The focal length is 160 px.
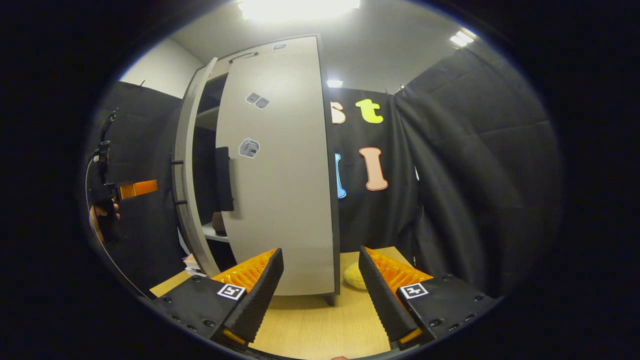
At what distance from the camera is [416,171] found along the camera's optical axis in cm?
88.7

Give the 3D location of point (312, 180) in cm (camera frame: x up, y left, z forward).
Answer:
(0.8, 1.7, 31.0)

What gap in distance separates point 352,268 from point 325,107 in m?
0.620

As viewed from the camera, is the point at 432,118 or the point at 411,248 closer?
the point at 432,118

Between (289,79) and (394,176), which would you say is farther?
(394,176)

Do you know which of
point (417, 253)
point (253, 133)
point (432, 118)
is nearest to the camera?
point (253, 133)

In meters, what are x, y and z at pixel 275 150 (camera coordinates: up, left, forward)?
(0.073, 0.086, 0.290)

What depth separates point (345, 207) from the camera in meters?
0.931

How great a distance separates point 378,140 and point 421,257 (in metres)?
0.928

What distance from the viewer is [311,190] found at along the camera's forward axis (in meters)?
0.312

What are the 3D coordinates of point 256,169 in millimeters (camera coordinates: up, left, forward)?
(30, 121, 285)

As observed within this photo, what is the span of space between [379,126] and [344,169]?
17.35 inches

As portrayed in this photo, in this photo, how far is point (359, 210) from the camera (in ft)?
3.054

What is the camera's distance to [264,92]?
10.72 inches

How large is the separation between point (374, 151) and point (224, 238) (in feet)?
3.087

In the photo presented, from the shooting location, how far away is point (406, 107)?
35.00 inches

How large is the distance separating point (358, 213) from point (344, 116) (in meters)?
0.725

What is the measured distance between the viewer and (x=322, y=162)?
1.024 ft

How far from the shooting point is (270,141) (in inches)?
11.25

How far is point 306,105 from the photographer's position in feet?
0.963

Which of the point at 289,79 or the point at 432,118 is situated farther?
the point at 432,118

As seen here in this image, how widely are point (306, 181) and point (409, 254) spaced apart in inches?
41.92

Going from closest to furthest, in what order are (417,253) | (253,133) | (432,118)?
(253,133) → (432,118) → (417,253)
